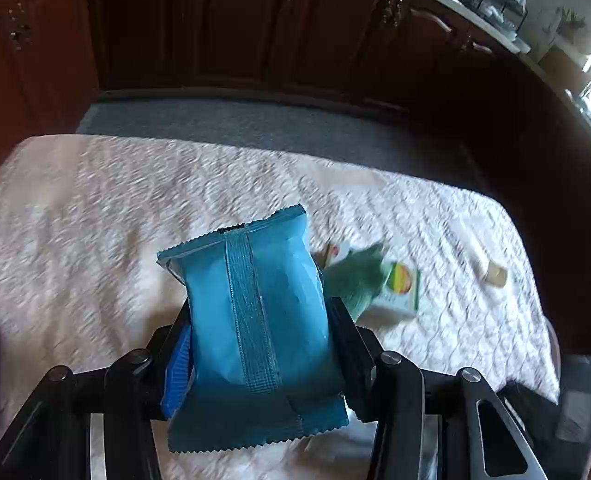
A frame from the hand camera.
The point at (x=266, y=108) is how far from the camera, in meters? 1.192 m
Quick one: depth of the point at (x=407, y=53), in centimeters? 102.0 cm
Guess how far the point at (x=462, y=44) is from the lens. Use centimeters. 94.8 cm
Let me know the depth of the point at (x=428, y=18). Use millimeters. 848 mm
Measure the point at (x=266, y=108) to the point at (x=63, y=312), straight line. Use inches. 47.8 in
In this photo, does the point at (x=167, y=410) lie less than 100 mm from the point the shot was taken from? yes
